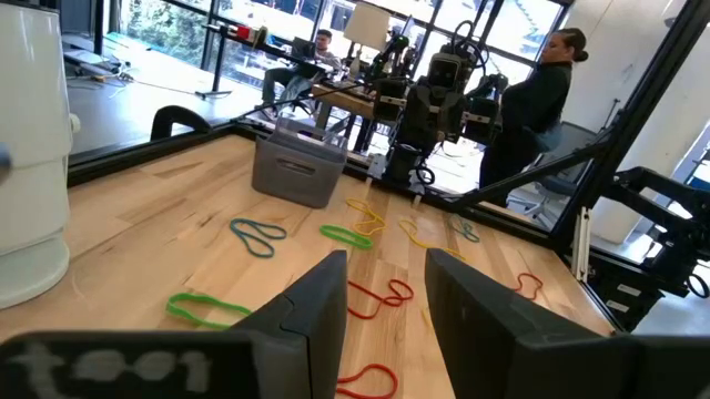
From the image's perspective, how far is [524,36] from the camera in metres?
3.769

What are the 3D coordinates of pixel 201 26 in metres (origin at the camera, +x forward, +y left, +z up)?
(3.954, 1.730, 1.973)

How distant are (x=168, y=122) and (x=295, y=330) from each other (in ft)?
2.305

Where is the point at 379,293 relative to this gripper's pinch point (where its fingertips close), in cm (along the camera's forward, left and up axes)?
(30.6, -1.6, -8.4)

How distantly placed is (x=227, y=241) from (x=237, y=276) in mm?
63

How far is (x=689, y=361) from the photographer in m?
0.036

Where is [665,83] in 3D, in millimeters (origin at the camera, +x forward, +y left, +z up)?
(615, -532, 208)

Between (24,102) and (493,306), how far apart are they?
282mm

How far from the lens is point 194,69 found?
166.13 inches

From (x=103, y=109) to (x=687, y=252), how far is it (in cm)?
369.8

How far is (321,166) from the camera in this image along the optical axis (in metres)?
0.547

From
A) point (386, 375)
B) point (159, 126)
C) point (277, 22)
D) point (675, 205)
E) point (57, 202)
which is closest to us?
point (57, 202)

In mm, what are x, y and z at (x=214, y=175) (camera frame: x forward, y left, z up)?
(553, 220, 43)

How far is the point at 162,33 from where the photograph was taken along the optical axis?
4.094 meters

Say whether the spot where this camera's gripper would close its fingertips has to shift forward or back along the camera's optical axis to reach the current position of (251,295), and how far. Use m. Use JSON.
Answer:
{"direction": "forward", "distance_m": 0.234}

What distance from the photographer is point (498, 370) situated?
2.55 inches

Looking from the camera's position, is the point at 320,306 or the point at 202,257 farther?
the point at 202,257

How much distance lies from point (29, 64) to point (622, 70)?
4679 millimetres

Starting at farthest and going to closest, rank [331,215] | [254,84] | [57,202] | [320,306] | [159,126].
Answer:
[254,84] → [159,126] → [331,215] → [57,202] → [320,306]

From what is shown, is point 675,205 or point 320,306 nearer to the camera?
point 320,306

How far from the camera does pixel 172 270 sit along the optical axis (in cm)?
33.9

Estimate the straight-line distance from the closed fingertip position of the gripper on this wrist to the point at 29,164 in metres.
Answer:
0.255

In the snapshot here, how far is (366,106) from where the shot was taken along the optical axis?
204.6cm

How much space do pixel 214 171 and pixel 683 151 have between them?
4.317 meters

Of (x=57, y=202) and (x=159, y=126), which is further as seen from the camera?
(x=159, y=126)

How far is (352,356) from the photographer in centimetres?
31.6

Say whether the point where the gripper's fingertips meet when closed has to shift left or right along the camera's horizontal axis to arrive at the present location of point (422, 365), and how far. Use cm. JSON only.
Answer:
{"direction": "right", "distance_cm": 5.0}
